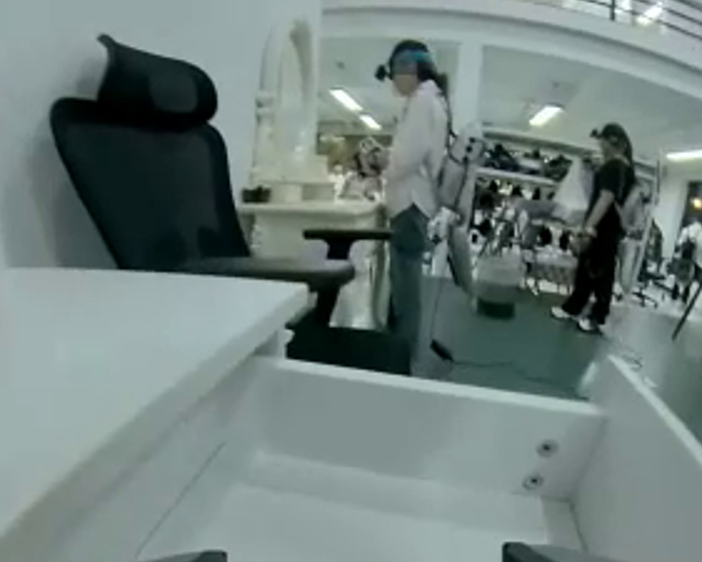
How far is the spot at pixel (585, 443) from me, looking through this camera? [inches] 8.5 inches
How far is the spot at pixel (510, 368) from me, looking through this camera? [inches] 79.2 inches
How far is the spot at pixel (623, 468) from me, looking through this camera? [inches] 6.8 inches
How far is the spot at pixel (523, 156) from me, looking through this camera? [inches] 156.6 inches
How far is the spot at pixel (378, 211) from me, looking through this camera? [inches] 70.8 inches
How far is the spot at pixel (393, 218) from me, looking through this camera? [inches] 73.9 inches
